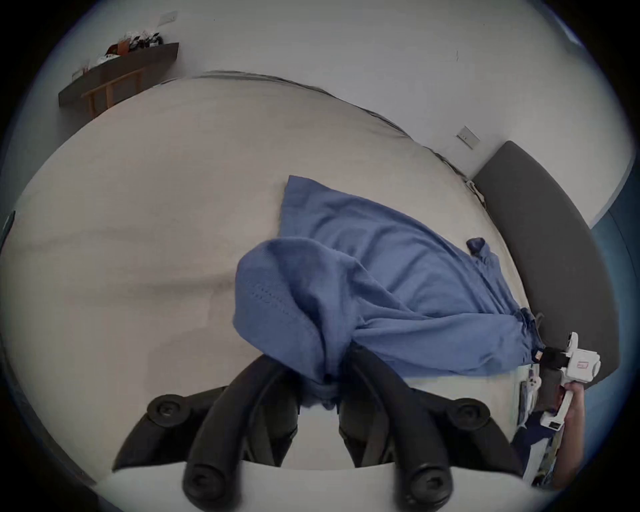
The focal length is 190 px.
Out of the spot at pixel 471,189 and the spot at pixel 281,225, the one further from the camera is the spot at pixel 471,189.
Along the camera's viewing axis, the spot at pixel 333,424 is 133 mm out.
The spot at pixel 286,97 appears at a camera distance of 557 mm.
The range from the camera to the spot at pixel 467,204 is 673 mm.
